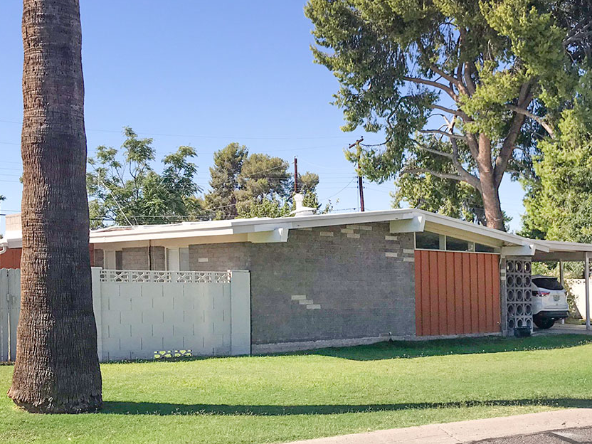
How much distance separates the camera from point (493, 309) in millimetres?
21500

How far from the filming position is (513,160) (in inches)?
1507

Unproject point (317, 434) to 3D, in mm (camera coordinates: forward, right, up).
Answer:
(8238, 231, -2244)

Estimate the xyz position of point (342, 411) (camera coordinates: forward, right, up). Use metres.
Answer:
(9.59, 0.58, -2.34)

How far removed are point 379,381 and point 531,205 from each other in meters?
24.5

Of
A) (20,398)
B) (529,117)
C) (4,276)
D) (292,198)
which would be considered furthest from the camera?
(292,198)

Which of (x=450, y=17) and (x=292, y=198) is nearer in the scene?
(x=450, y=17)

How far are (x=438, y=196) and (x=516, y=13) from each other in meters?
14.0

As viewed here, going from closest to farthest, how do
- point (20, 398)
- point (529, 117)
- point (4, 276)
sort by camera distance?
1. point (20, 398)
2. point (4, 276)
3. point (529, 117)

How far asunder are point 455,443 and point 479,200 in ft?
115

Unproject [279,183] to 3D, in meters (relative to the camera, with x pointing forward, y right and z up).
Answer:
(69.26, -1.46, 3.43)

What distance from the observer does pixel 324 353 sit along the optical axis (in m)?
16.7

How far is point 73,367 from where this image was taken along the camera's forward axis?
8.99 m

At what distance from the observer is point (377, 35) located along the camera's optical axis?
35.6 m

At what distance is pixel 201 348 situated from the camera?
1598 centimetres

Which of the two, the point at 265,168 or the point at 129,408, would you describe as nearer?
the point at 129,408

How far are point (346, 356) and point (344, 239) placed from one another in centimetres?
316

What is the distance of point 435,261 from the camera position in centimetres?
2010

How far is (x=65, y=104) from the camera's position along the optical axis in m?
9.32

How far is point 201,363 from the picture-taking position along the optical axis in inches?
579

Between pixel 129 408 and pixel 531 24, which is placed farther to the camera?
pixel 531 24

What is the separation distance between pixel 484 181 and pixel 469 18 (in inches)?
323

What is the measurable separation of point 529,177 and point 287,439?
31287mm
